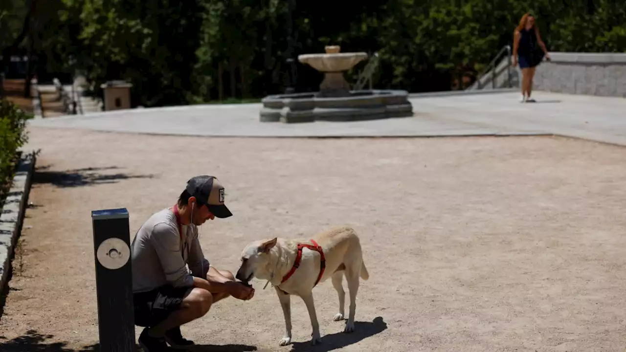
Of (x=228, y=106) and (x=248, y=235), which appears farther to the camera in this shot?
(x=228, y=106)

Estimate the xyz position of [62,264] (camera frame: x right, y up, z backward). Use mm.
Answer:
(-2232, -786, -8344)

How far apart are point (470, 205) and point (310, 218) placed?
1.82m

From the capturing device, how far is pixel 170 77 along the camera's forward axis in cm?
4194

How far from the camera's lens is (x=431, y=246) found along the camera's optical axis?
8586 millimetres

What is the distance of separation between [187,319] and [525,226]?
15.0 ft

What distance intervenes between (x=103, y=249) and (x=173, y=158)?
9612 millimetres

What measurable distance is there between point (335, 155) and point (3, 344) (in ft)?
28.6

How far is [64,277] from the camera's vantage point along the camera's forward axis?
7.91m

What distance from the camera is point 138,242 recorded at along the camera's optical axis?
5637 mm

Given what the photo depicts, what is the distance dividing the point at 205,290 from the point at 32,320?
5.72 ft

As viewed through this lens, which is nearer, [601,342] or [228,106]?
[601,342]

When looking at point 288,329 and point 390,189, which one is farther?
point 390,189

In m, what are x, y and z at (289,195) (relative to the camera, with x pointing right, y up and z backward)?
(-0.28, -0.24, -11.21)

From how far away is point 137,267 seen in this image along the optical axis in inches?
223

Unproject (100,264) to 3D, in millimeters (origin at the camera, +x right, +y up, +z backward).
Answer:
(-1169, -487, -5168)

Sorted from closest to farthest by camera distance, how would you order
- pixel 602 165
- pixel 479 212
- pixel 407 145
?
1. pixel 479 212
2. pixel 602 165
3. pixel 407 145

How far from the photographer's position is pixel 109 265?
5.17m

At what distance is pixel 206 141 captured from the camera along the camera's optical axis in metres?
16.7

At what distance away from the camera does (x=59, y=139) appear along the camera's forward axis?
60.3 feet

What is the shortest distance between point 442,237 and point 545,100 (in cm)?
1395

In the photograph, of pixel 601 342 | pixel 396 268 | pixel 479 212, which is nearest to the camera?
pixel 601 342

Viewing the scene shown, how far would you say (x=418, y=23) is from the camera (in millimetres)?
42125
